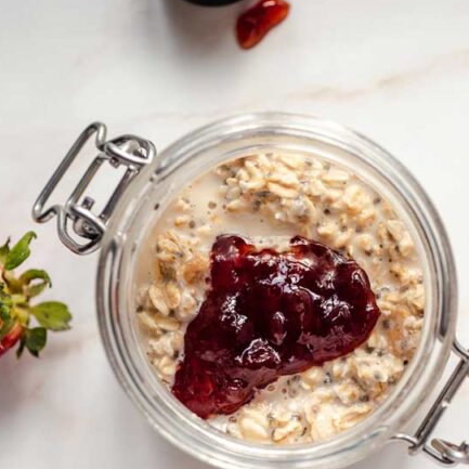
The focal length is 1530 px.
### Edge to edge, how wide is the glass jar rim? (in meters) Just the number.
0.098

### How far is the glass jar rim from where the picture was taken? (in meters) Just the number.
0.412

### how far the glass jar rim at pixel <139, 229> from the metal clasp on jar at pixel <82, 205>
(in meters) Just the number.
0.020

